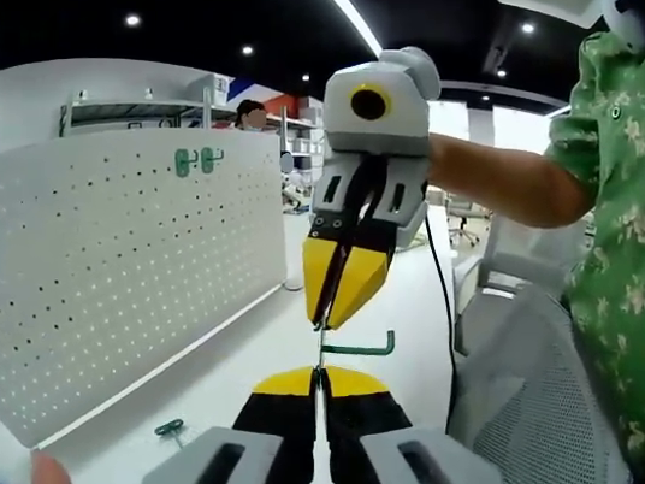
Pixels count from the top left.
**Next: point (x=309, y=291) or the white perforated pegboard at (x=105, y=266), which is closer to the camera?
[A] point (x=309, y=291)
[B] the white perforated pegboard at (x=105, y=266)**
[A] point (x=309, y=291)

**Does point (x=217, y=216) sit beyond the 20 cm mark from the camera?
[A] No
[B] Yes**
[B] Yes

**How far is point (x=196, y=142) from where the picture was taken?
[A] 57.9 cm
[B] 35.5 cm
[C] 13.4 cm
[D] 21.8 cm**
[B] 35.5 cm

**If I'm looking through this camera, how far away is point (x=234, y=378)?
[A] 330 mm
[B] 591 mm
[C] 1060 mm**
[A] 330 mm

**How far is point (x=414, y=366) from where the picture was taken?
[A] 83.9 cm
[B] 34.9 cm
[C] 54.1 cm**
[B] 34.9 cm

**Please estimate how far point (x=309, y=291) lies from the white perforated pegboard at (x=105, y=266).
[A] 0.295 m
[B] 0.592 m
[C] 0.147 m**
[A] 0.295 m

